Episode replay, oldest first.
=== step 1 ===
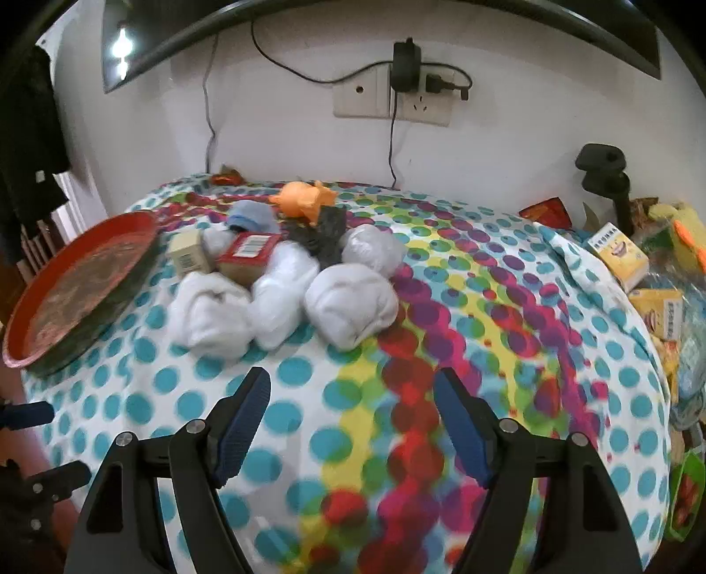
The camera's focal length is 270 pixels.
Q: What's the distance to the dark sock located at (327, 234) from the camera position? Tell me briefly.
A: About 25.0 cm from the camera.
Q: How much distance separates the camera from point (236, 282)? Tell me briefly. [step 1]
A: I'd estimate 21.0 cm.
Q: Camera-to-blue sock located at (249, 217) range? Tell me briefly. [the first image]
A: Somewhere near 24.0 cm.
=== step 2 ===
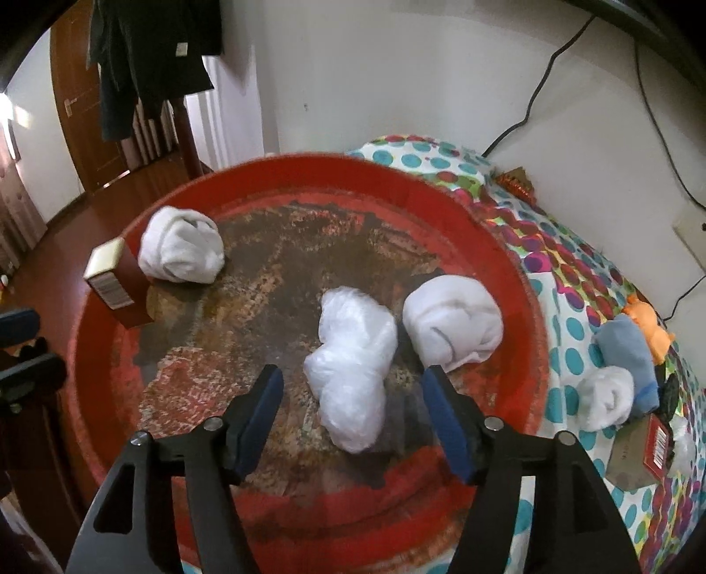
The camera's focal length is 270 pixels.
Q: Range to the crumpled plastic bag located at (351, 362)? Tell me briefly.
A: Somewhere near 12.0 cm.
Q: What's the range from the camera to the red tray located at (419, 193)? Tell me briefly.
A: About 23.3 cm.
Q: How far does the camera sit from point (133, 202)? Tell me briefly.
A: 130.9 cm or so.
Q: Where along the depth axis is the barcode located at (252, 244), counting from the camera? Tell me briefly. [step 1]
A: That's 21.1 cm.
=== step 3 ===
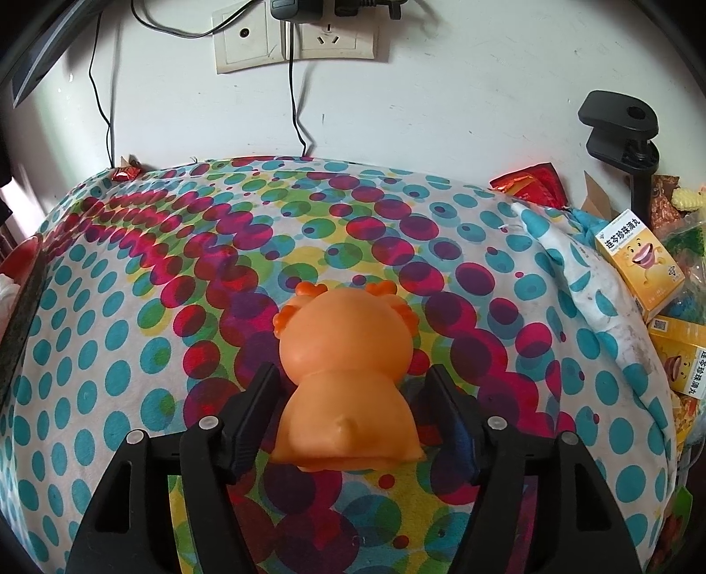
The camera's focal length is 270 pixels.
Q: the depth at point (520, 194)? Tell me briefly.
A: The camera is 23.2 cm from point (520, 194).
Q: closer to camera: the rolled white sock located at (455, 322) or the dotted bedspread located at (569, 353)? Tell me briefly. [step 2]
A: Should be the rolled white sock.
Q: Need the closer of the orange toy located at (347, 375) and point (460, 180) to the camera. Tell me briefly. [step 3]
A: The closer one is the orange toy located at (347, 375).
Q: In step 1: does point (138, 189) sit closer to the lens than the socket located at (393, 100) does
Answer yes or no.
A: no
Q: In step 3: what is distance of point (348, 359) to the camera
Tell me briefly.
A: Close to 8.6 cm.
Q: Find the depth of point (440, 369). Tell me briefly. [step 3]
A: Point (440, 369) sits about 10.3 cm away.
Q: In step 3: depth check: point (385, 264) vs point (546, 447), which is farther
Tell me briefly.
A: Point (385, 264) is further.
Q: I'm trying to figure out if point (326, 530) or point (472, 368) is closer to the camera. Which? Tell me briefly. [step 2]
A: It looks like point (326, 530) is nearer.
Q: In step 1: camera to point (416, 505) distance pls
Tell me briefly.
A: About 11.1 cm.
